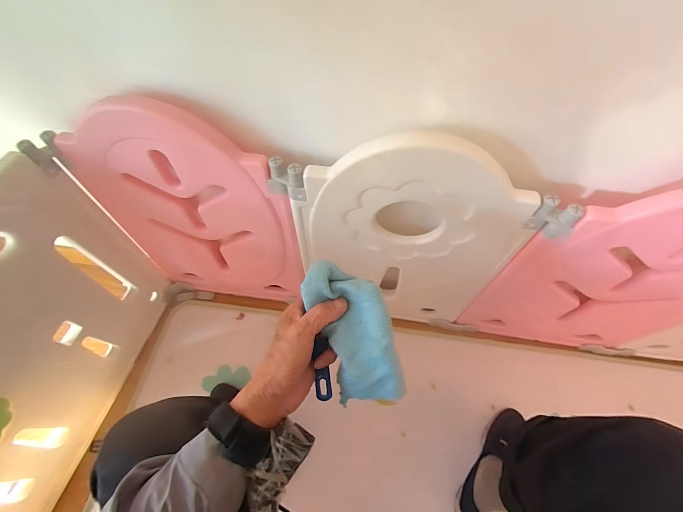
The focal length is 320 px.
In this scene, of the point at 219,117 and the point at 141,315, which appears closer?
the point at 219,117

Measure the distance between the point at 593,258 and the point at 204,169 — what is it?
64.8 cm

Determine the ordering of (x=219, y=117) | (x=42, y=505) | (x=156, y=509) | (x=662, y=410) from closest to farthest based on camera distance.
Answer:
(x=156, y=509) → (x=219, y=117) → (x=42, y=505) → (x=662, y=410)

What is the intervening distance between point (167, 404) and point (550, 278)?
0.662 m

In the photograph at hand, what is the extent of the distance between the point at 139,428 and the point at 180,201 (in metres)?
0.398

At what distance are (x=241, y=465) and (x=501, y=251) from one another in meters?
0.501

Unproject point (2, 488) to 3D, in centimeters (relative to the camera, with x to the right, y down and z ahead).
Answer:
(-61.8, 42.4, 58.8)

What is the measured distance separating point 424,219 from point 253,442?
448 mm

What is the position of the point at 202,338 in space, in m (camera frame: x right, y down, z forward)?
(-0.395, 0.235, 0.915)

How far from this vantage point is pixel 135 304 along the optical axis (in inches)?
32.30

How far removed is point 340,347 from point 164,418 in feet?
0.853

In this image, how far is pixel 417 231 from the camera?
60.4 centimetres

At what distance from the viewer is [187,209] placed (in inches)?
25.21

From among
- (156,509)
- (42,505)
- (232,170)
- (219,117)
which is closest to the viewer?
(156,509)

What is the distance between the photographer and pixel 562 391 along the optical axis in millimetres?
796

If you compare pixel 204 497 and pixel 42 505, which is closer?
pixel 204 497

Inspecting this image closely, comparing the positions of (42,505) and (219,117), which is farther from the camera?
(42,505)

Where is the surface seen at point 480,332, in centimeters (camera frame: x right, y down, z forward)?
(38.2, 20.9, 88.4)

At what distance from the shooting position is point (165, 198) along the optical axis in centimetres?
61.1

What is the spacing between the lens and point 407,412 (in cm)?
78.6

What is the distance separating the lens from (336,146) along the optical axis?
53.3cm

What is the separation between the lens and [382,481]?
0.712m

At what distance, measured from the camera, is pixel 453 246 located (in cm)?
57.7
